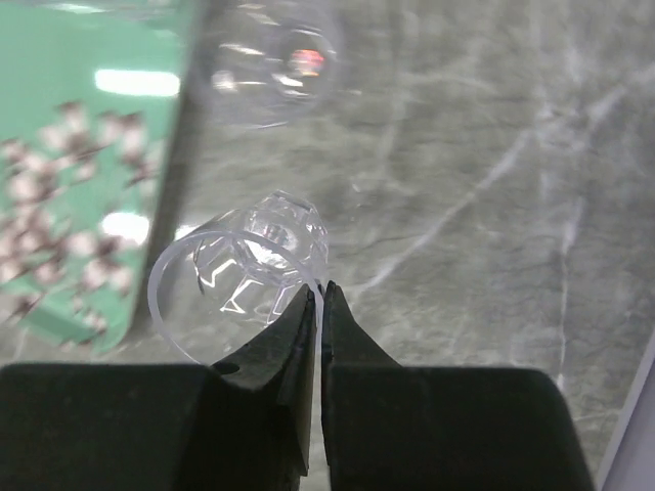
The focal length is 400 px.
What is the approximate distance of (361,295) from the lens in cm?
25.7

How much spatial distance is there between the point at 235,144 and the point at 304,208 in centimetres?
5.6

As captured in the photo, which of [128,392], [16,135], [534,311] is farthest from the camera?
[16,135]

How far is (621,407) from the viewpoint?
0.804ft

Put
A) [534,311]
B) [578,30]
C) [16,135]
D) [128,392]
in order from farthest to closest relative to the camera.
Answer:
[16,135] > [534,311] > [578,30] > [128,392]

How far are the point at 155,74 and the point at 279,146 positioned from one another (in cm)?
8.5

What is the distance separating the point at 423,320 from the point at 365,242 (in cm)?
6.2

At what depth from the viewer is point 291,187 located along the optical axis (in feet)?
0.803

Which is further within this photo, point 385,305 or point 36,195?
point 36,195

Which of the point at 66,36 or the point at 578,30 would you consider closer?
the point at 578,30

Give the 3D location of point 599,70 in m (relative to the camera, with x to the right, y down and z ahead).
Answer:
(0.130, -0.086, 0.196)

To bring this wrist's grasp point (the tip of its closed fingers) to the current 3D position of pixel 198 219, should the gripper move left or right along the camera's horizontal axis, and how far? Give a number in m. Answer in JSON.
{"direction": "left", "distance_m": 0.085}

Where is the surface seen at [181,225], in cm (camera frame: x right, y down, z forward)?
(-10.2, -1.2, 26.7)

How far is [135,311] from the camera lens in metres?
0.293

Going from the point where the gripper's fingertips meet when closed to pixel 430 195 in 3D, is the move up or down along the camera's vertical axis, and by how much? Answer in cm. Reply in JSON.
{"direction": "up", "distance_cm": 4.6}

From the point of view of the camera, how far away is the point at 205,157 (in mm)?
250

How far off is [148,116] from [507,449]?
26.6cm

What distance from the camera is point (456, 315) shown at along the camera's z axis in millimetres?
248

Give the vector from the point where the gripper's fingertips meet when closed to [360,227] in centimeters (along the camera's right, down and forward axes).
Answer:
(2.1, -2.8, 9.4)

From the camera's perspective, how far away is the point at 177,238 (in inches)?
10.65

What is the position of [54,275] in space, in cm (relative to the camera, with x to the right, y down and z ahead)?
(-20.8, 2.4, 29.6)

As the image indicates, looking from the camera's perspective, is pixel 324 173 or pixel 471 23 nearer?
pixel 471 23

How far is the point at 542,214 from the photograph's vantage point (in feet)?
0.725

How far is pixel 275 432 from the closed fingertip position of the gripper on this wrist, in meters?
0.096

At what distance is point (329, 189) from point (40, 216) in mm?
209

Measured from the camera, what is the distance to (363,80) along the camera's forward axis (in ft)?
0.718

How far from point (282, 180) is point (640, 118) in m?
0.191
